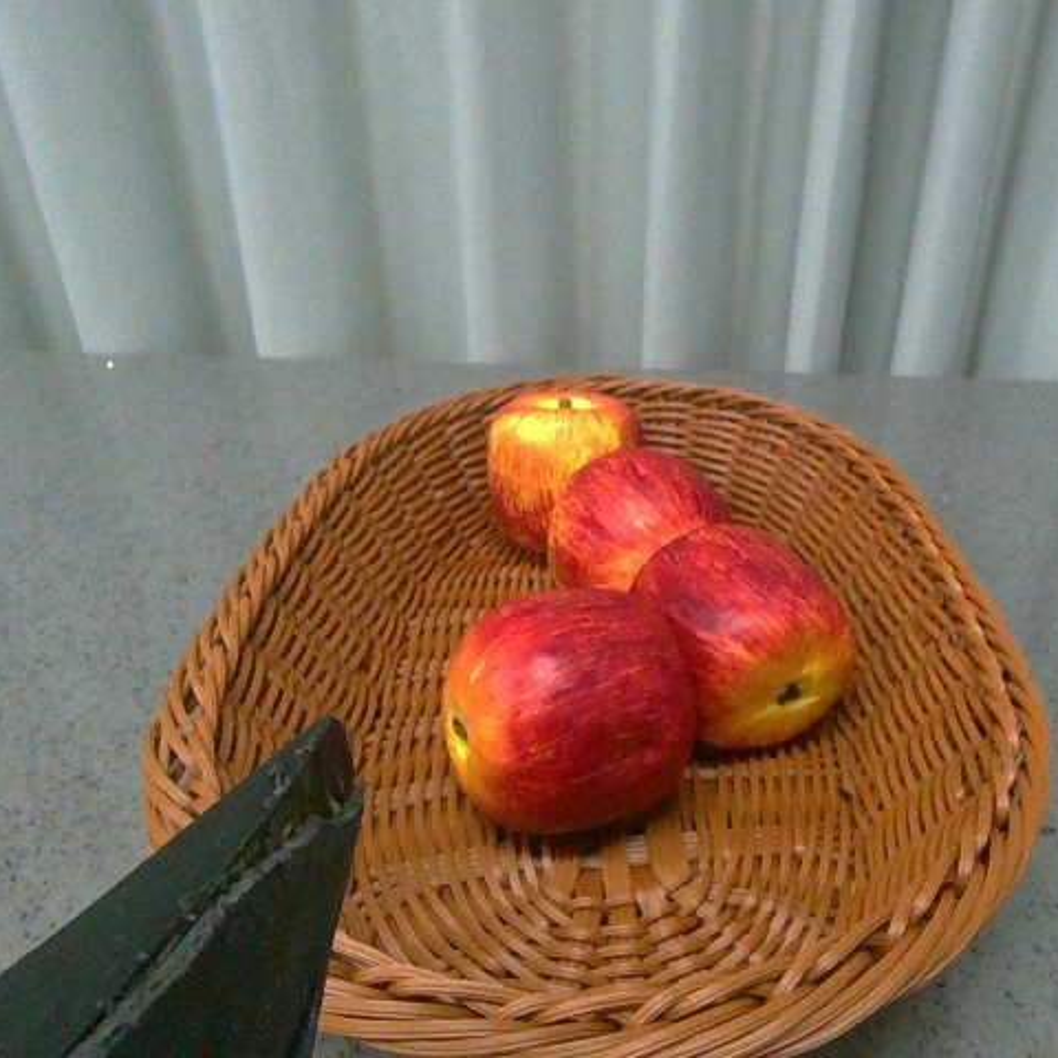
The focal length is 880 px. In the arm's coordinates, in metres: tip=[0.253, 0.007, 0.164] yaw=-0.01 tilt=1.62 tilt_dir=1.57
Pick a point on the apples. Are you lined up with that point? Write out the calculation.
Apples: pixel (574, 706)
Spot straight below the gripper: below the picture
Gap right in the picture ≈ -0.020 m
Gap up in the picture ≈ 0.104 m
Picture right, in the arm's axes = (cos(yaw), sin(yaw)) = (cos(-0.01), sin(-0.01)) = (1.000, -0.010)
Picture up, in the arm's axes = (-sin(yaw), cos(yaw)) = (0.010, 1.000)
Move = gap right × picture right + gap up × picture up = -0.020 × (1.000, -0.010) + 0.104 × (0.010, 1.000) = (-0.019, 0.104) m
Target = tip + move = (0.253, 0.007) + (-0.019, 0.104) = (0.234, 0.111) m
Distance to move = √((-0.019)² + 0.104²) = 0.106 m
Lined up (within 0.02 m)? 0.106 ≥ 0.02, so no
